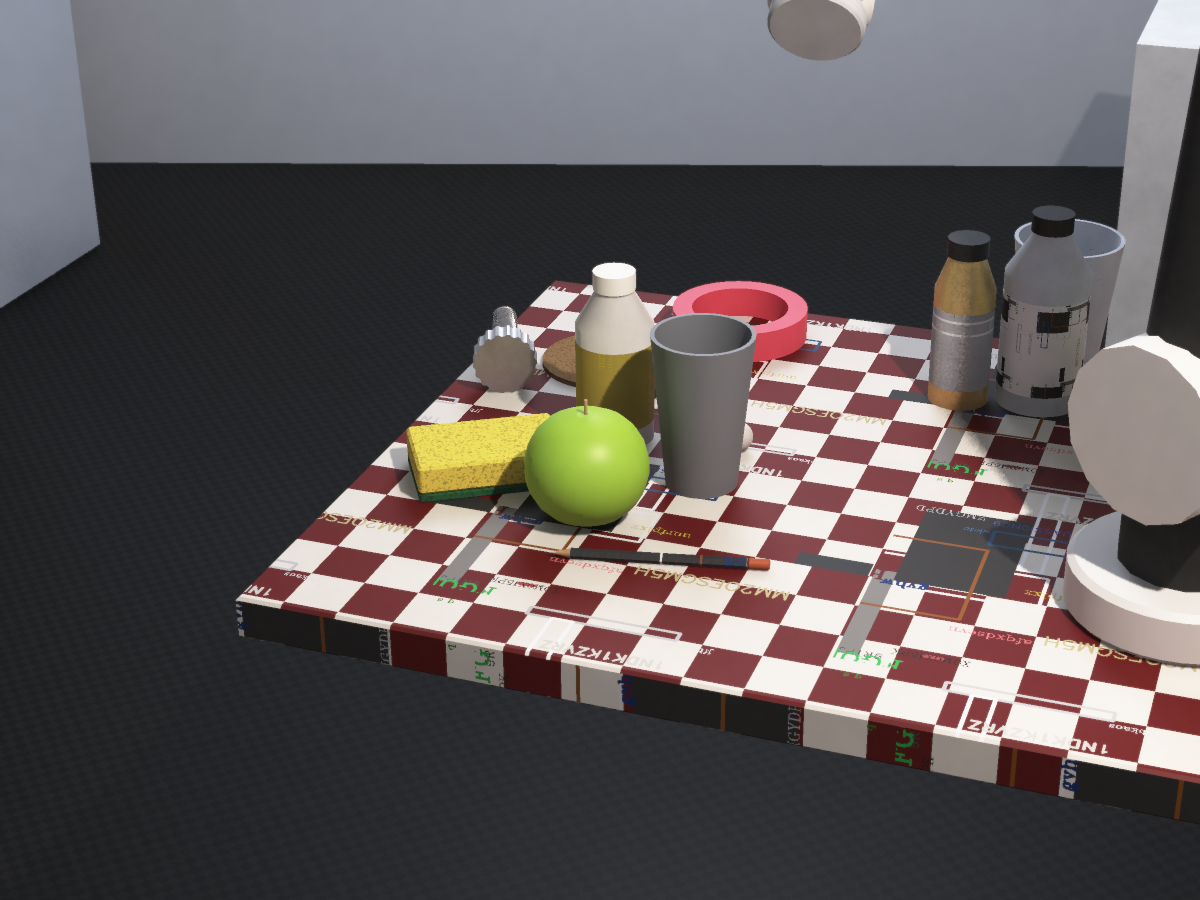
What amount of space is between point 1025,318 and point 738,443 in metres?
0.24

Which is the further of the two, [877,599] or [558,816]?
[558,816]

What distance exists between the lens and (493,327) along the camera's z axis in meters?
1.64

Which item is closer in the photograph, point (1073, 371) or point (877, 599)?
point (877, 599)

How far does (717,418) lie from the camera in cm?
141.8

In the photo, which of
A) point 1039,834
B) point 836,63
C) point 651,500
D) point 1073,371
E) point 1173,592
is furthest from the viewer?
point 836,63

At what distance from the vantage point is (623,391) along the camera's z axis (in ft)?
4.90

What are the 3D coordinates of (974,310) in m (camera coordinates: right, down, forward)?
(0.269, -0.100, 1.532)

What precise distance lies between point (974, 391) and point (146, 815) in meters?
1.12

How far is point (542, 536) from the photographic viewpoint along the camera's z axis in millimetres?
1406

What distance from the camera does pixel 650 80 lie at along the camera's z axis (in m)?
4.03

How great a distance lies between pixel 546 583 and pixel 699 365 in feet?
0.58

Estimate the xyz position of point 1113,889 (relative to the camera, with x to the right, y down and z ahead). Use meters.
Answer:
(0.516, 0.441, 2.145)

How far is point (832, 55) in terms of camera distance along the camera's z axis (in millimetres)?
1389

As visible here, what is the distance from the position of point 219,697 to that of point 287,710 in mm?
87

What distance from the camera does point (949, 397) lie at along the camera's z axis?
61.65 inches

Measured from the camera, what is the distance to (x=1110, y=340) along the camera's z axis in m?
2.98
